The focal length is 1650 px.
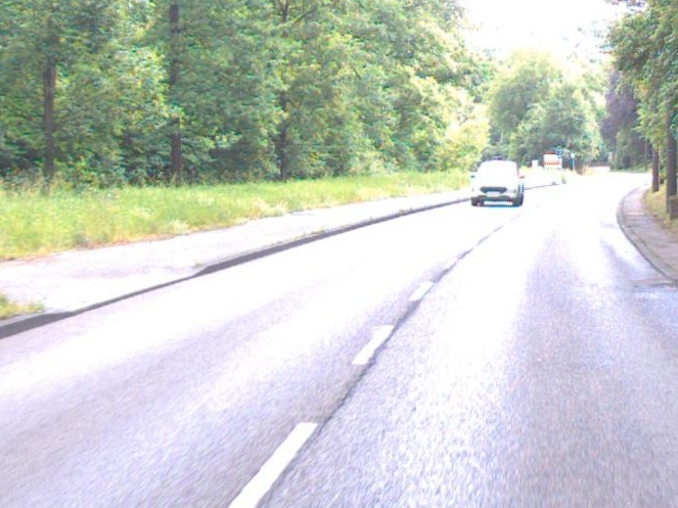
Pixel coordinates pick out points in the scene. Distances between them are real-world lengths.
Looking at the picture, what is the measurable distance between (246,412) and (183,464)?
1816mm

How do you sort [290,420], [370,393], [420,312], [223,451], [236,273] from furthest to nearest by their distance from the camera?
[236,273] → [420,312] → [370,393] → [290,420] → [223,451]

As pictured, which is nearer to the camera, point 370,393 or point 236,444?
point 236,444

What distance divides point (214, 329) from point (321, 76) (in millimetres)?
56900

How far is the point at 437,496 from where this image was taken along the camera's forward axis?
7.90m

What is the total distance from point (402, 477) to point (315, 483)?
476mm

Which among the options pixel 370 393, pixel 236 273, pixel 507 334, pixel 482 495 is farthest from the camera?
pixel 236 273

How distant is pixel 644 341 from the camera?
571 inches

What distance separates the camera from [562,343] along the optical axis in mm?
14550

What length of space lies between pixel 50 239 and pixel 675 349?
16.9m

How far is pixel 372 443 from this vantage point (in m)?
9.40

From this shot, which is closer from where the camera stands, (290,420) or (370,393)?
(290,420)

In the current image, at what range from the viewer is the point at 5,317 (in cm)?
1572

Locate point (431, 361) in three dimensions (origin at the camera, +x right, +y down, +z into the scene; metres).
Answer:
(0.74, 0.82, 13.25)

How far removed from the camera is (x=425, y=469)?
8.55m

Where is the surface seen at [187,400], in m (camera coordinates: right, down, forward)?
(-0.98, 0.91, 11.11)

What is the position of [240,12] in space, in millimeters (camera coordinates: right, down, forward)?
(-3572, -8397, 60938)

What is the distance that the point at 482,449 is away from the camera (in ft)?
29.9

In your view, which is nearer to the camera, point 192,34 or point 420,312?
point 420,312

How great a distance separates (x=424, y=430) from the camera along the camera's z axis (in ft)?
32.3

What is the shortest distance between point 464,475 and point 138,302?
11031 mm

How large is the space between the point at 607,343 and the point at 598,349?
1.65ft

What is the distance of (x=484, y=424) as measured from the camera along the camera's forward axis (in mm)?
10010
